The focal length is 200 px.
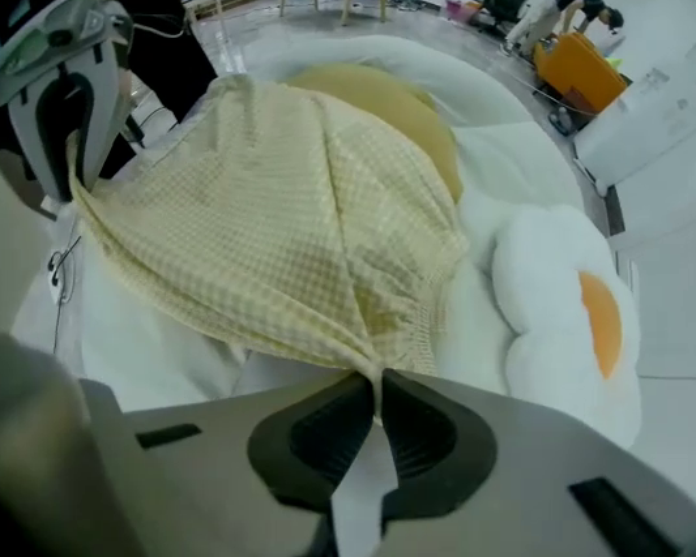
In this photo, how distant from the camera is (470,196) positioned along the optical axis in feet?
0.755

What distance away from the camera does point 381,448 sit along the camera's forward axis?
141 mm

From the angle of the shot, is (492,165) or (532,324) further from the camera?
(492,165)

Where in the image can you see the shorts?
(284,238)

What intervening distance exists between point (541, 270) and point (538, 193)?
0.216m

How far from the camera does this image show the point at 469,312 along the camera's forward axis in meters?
0.178

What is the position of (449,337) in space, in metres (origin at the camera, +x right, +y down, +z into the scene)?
(0.098, 0.059, 0.174)

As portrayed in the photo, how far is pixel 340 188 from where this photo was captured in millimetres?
138

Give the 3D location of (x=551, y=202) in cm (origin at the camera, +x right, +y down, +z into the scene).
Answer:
(34.4, -13.1, 22.0)

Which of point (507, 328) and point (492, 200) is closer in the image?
point (507, 328)

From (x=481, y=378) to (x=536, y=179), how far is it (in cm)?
33.8

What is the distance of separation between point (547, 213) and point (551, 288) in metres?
0.105

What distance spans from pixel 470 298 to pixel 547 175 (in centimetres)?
31.0

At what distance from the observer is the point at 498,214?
0.219 m

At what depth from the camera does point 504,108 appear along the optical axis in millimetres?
242

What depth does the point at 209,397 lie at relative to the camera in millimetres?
162

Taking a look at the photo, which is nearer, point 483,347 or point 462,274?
point 483,347

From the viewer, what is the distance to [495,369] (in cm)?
14.7
